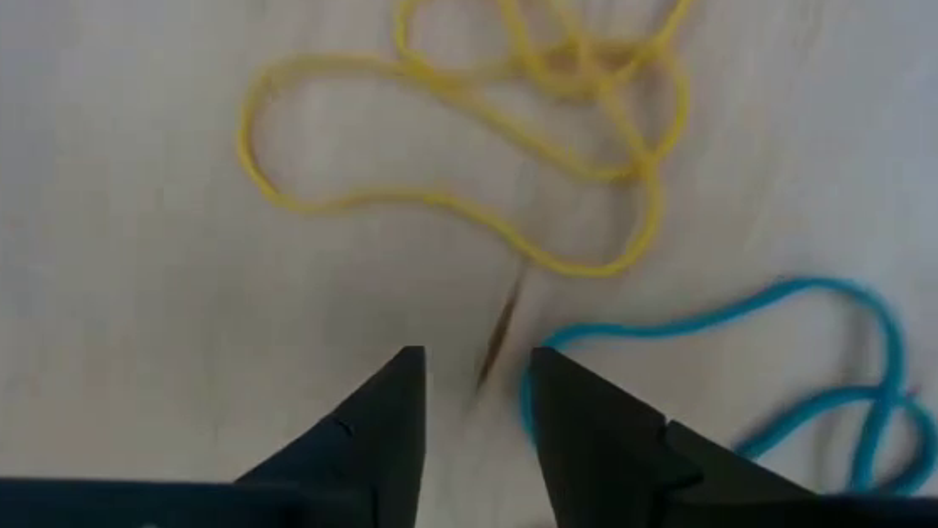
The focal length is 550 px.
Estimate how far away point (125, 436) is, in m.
0.11
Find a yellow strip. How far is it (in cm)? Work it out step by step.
Location: (611, 61)
Endpoints: (246, 98), (683, 125)
Size in pixels = sqrt((683 - 246)^2 + (125 - 98)^2) = 438 px
Actual size ≈ 8.4 cm
Depth = focal length * actual size / size in pixels = 550 * 8.4 / 438 = 10.5 cm
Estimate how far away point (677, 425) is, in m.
0.07
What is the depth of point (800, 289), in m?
0.11
